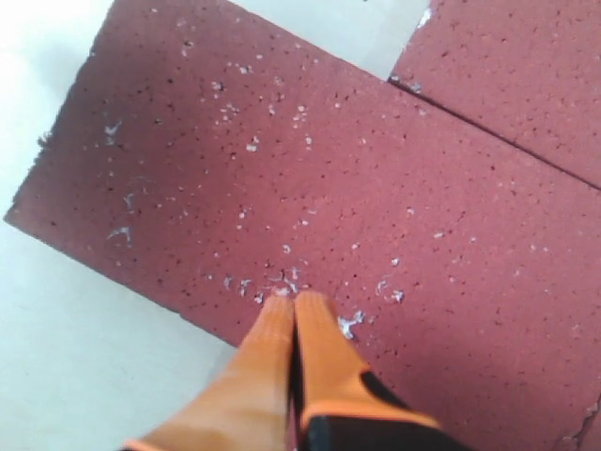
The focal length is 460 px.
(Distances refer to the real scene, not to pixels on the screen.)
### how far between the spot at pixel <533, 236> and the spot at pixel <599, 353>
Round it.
About 0.05 m apart.

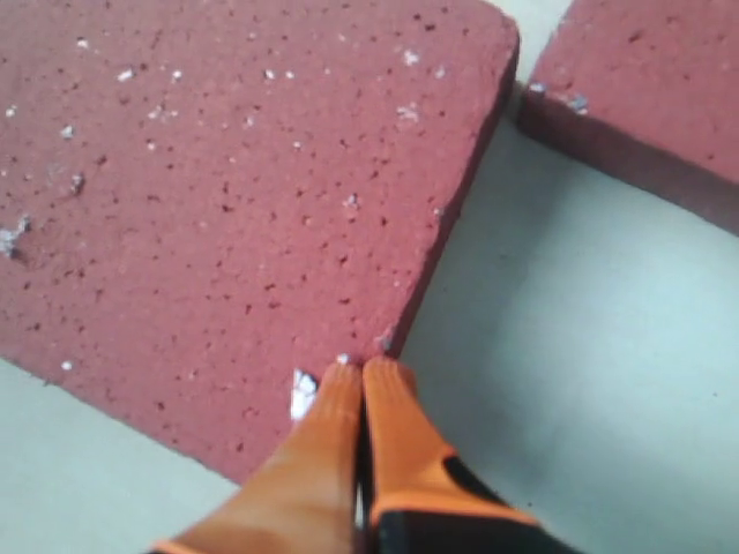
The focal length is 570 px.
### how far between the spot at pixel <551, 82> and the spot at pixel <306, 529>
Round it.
About 0.11 m apart.

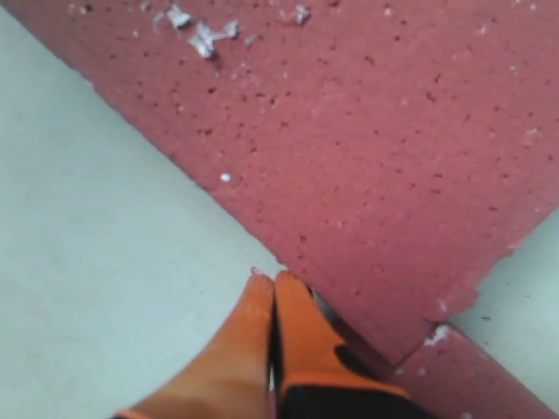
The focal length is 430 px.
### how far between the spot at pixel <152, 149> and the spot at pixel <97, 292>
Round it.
About 0.06 m apart.

